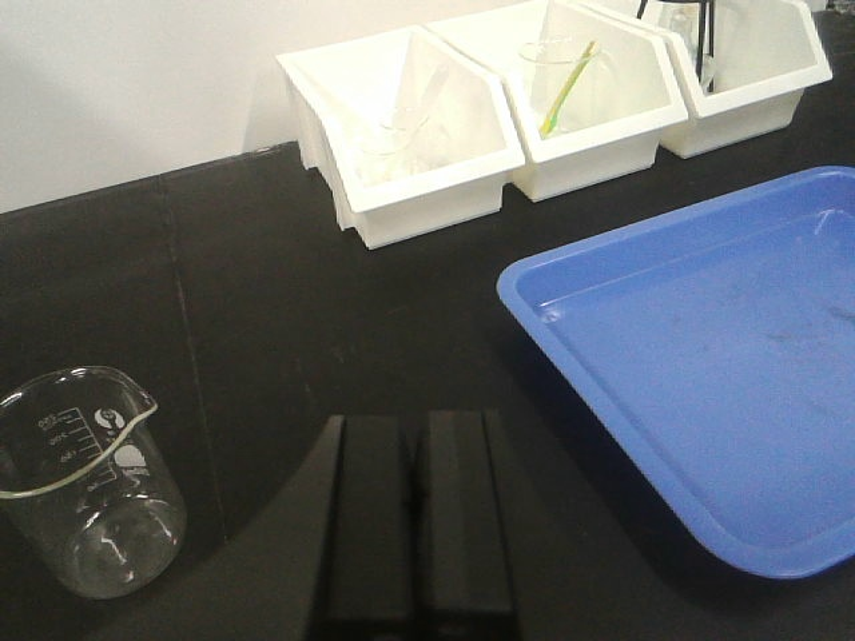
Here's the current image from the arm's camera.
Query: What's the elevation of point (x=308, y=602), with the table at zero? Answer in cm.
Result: 25.8
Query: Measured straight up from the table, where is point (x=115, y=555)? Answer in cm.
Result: 2.5
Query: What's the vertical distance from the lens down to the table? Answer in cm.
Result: 32.3
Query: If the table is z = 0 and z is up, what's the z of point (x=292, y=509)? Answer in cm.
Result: 24.8
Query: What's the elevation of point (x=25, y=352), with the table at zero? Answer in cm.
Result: 0.0
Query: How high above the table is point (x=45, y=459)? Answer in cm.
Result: 5.3
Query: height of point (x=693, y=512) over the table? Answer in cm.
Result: 3.3
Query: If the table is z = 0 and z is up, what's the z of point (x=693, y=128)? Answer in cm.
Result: 3.5
